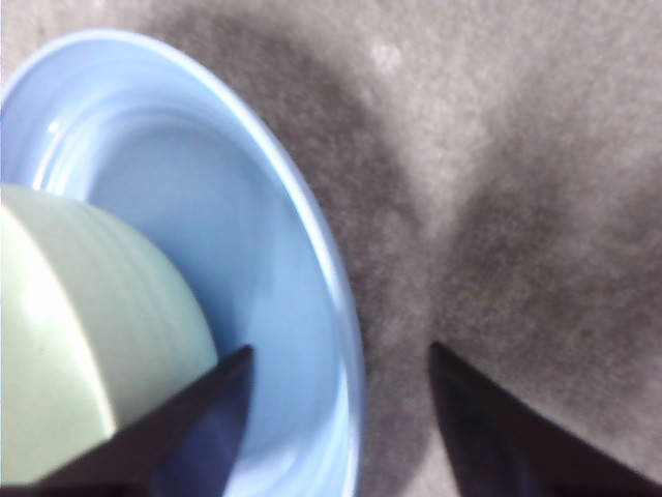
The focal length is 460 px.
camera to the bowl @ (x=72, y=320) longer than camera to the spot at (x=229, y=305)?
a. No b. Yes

a. No

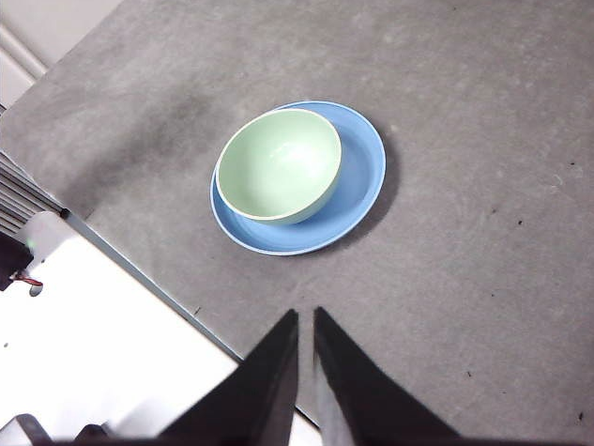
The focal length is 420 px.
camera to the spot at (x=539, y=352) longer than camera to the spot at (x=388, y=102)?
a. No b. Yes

a. No

